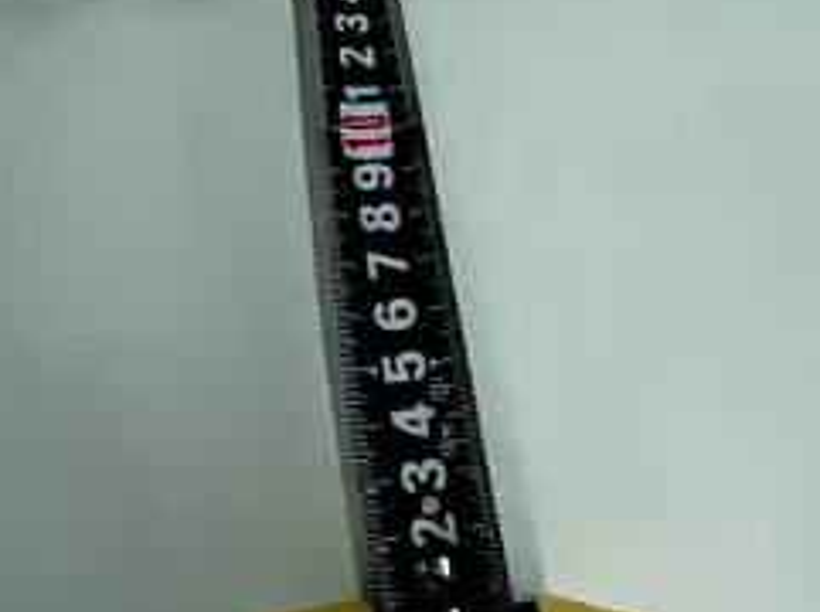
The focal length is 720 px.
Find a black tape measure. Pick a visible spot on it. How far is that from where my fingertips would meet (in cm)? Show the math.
Where the fingertips would meet: at (478, 573), depth ≈ 12.5 cm
Black tape measure: at (406, 406), depth ≈ 11.4 cm
Forward = object depth − fingertip depth = 11.4 − 12.5 = -1.1 cm
Right of the fingertips ≈ -1.2 cm
Down from the fingertips ≈ -3.6 cm
Total distance = √(forward² + right² + down²) = √((-1.1)² + (-1.2)² + (-3.6)²) = 4.0 cm
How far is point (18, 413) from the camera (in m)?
0.135
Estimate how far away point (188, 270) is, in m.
0.144
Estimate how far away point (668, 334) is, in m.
0.137
